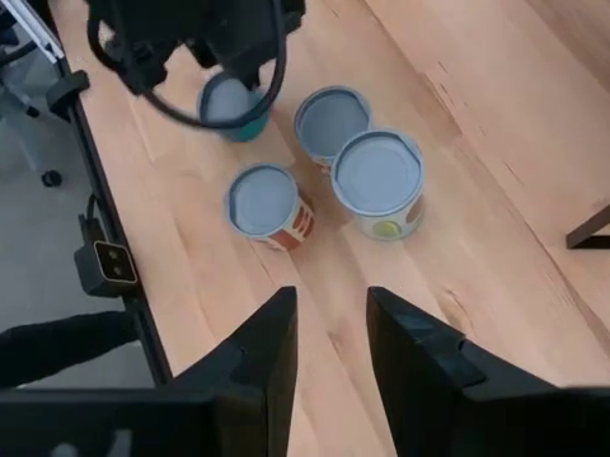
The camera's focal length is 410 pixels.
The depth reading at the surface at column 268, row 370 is 6.2 centimeters.
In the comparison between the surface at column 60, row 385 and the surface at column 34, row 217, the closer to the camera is the surface at column 60, row 385.
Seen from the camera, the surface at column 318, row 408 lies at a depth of 33.6 centimeters.
